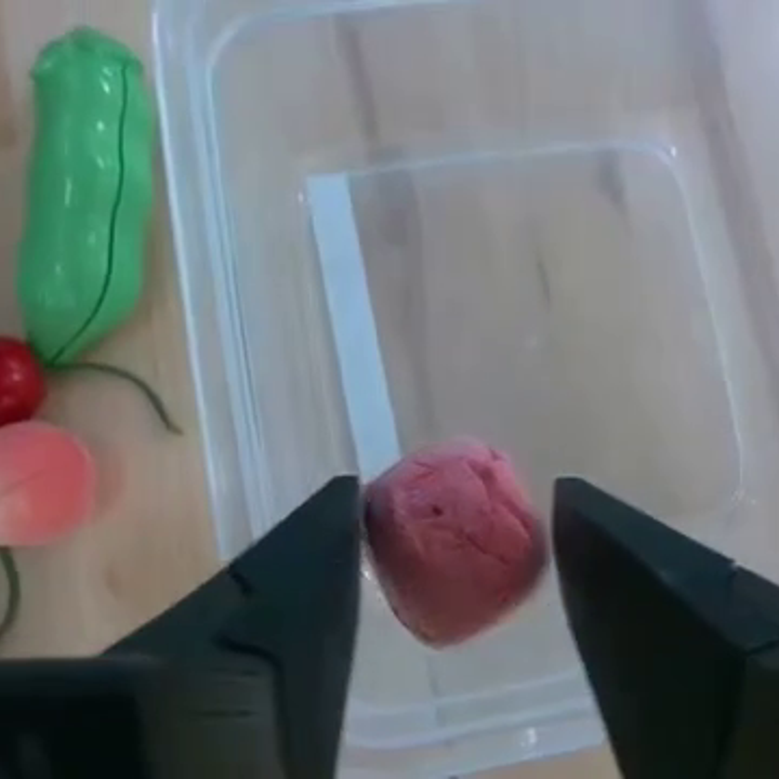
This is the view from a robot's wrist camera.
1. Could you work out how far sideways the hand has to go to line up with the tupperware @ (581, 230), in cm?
Something like 4.1 centimetres right.
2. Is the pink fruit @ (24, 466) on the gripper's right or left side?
From what I can see, left.
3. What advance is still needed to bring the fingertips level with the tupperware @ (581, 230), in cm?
The tupperware @ (581, 230): 12.0 centimetres.
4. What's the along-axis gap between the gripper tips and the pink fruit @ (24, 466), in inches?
It's 2.0 inches.
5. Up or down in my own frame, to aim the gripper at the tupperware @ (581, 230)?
Shift up.
